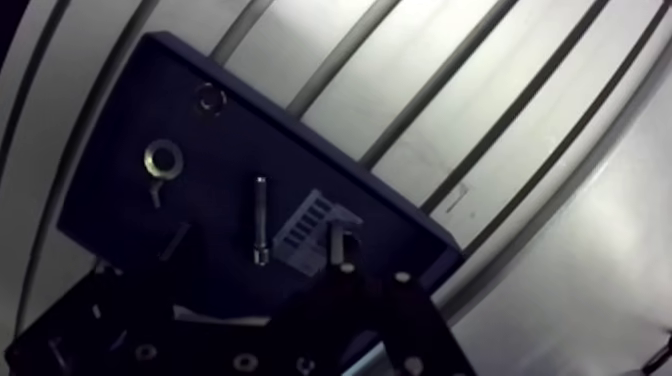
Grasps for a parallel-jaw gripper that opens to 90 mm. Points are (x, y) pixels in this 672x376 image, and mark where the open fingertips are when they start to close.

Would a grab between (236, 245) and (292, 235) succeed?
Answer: Yes

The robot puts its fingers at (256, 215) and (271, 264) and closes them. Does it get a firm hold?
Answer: No

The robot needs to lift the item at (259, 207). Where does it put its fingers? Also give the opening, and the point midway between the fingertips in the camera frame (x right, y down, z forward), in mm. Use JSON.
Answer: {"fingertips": [[234, 220], [288, 215]], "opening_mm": 31, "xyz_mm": [-39, 11, 211]}

